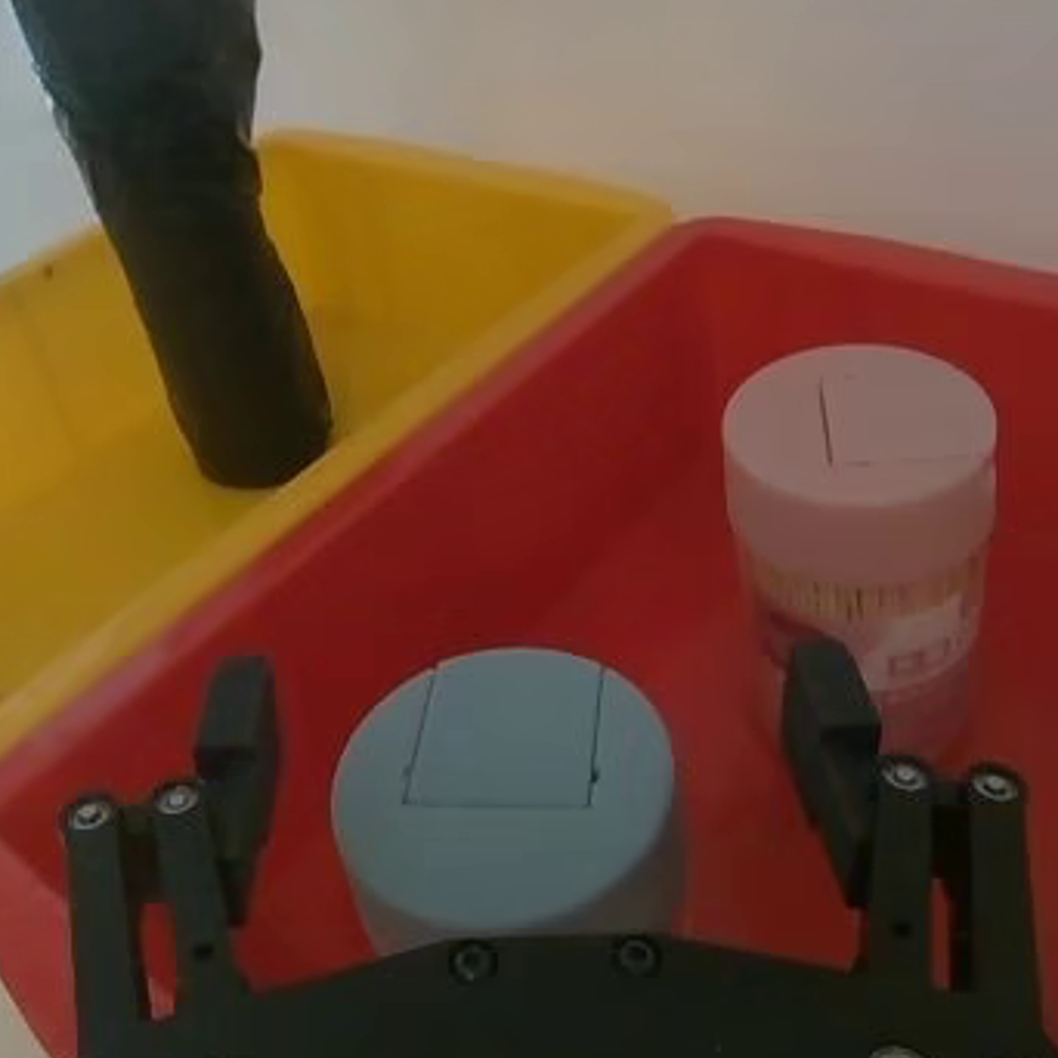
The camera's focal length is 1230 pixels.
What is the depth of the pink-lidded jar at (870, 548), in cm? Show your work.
True span ~ 4.6 cm
Edges: (736, 544), (989, 553)
Span in pixels = sqrt((989 - 736)**2 + (553 - 544)**2) = 253 px
Depth = focal length * true span / span in pixels = 1230 * 4.6 / 253 = 22.4 cm
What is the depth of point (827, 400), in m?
0.235
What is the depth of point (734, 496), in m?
0.233
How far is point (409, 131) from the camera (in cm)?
51.4
